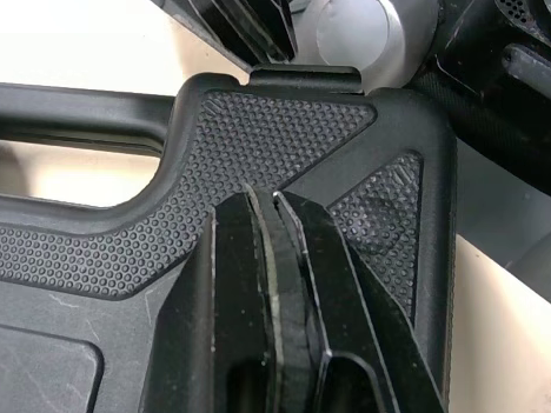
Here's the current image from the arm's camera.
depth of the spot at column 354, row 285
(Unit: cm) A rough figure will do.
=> 6 cm.
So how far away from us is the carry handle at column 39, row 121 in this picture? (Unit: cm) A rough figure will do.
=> 14 cm.
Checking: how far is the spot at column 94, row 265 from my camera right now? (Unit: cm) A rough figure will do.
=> 11 cm.
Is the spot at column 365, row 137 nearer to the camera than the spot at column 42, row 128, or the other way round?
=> The spot at column 365, row 137.
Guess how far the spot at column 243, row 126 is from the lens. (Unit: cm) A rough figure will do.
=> 12 cm.
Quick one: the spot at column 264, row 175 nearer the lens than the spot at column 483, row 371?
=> Yes.
